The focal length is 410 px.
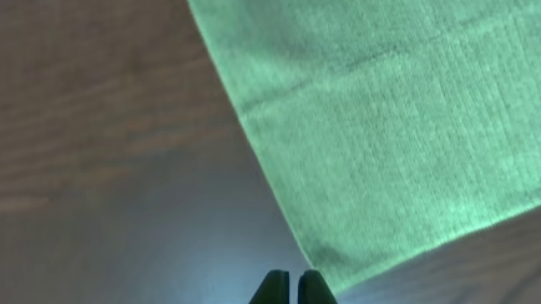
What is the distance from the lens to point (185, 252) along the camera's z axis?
311 millimetres

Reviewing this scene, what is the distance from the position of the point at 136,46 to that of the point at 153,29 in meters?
0.018

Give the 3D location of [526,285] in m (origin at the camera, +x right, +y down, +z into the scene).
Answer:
(0.204, 0.107, 0.311)

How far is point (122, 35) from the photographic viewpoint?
12.02 inches

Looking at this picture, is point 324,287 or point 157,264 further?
point 157,264

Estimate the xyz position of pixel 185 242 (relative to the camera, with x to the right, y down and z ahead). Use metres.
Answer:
(-0.064, 0.068, 0.311)

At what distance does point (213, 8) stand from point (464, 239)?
0.862ft

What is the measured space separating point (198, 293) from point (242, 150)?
0.375 ft

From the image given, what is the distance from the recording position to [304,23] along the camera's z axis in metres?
0.303

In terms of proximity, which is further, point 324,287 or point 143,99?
point 143,99

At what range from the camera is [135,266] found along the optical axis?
0.312m

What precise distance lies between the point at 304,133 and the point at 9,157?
0.725 ft

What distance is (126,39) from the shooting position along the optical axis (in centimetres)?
30.5

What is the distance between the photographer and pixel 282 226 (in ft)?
1.016

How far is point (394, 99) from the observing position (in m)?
0.302

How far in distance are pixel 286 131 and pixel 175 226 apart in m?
0.110

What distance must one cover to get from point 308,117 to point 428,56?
0.336 ft

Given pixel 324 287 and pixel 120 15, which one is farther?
pixel 120 15

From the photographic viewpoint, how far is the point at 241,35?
0.998 feet

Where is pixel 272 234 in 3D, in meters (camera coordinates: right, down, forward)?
(0.002, 0.063, 0.310)

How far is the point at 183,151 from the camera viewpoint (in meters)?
0.308
